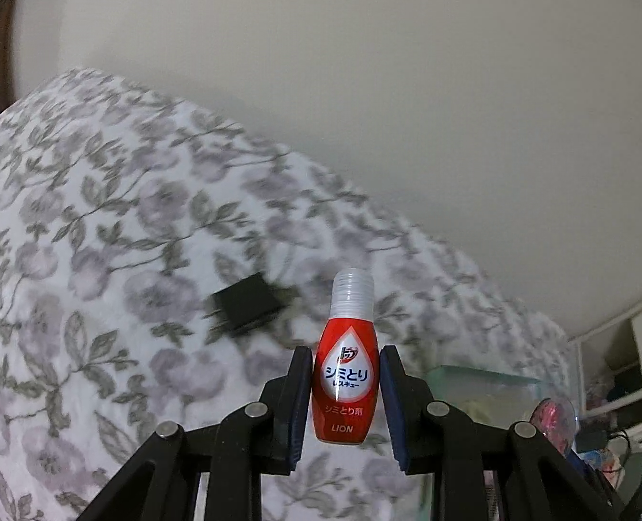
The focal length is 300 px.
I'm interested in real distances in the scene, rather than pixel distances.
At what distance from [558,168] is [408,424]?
17.71 inches

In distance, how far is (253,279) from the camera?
0.874ft

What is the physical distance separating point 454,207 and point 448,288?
0.429 feet

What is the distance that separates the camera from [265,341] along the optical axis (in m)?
0.267

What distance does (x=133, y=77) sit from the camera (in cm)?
41.0

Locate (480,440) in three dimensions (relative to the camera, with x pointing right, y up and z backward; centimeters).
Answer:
(4.3, -4.9, -6.1)

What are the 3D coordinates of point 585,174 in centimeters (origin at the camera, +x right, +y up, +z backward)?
(39.7, 14.2, -29.9)

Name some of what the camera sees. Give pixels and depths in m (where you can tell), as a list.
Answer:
- small red bottle [346, 371]: 0.112 m
- black charger [247, 304]: 0.252 m
- floral blanket [81, 334]

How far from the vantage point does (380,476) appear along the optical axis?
22.8cm

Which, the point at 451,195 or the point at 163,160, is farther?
the point at 451,195

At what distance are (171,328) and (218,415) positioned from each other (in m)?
0.087

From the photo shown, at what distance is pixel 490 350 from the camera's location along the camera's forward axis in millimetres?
371

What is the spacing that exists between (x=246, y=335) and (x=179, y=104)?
40.2 centimetres

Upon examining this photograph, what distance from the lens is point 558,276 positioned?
1.421 feet

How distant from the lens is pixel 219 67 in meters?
0.378

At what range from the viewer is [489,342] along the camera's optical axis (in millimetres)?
377

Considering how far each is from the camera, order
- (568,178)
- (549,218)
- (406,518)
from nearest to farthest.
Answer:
1. (406,518)
2. (568,178)
3. (549,218)

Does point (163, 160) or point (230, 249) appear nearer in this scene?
point (230, 249)
